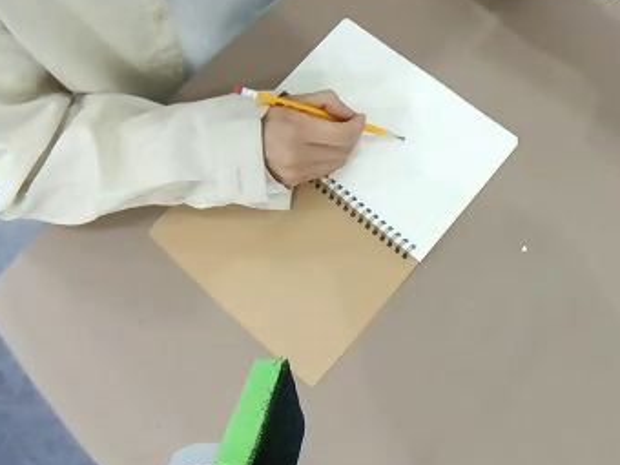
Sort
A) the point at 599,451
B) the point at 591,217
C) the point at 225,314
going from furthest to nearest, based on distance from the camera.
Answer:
the point at 225,314 → the point at 591,217 → the point at 599,451

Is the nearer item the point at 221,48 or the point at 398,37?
the point at 398,37

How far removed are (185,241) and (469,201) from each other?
257mm

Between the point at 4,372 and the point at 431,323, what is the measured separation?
4.457 ft

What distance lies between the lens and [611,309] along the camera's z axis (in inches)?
20.24

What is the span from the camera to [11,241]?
160.9 centimetres

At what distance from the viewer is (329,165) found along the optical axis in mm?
545

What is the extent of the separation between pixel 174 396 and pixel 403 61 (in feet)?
1.217

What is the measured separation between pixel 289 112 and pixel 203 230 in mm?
142

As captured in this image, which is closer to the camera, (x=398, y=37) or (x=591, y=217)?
(x=591, y=217)

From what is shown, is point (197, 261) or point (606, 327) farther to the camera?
point (197, 261)

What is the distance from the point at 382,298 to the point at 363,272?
2.7 centimetres

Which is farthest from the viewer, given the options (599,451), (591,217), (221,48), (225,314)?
(221,48)

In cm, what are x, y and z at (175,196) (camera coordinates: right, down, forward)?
(-11.4, -2.9, 55.4)

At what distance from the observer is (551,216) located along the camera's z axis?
540 mm

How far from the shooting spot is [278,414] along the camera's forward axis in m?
0.128

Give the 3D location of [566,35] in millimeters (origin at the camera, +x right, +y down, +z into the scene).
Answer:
(241, -186, 573)

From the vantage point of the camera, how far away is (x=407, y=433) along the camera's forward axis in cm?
52.5

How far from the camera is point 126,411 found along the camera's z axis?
1.882 ft

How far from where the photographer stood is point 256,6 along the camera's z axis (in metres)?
0.663

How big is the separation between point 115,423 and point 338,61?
1.299ft

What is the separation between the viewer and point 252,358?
0.563 meters

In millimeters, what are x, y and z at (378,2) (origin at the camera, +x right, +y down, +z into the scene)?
(64, -224, 616)
